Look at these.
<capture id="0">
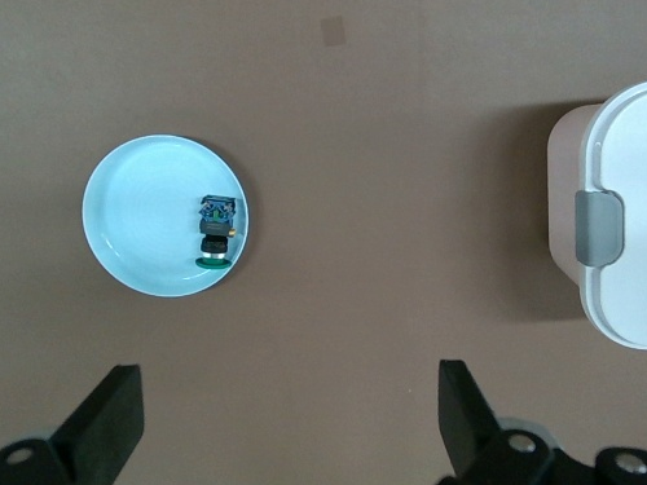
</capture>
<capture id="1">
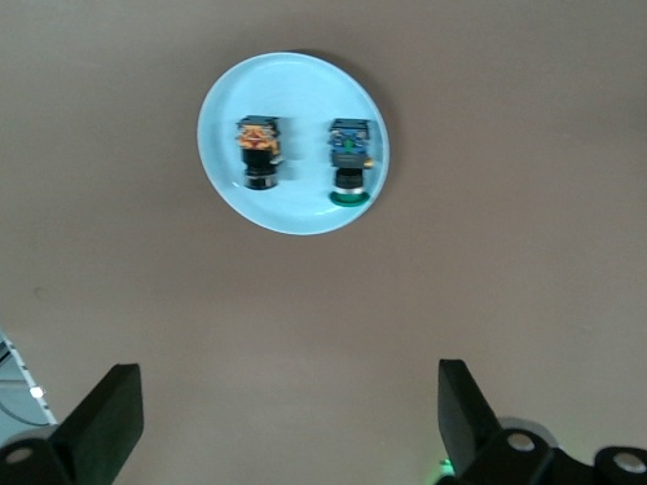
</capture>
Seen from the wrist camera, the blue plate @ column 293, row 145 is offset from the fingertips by 2.2 centimetres to the left.
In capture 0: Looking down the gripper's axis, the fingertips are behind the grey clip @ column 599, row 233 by 24.4 centimetres.
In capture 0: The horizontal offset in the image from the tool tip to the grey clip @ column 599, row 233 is 23.4 centimetres to the right.
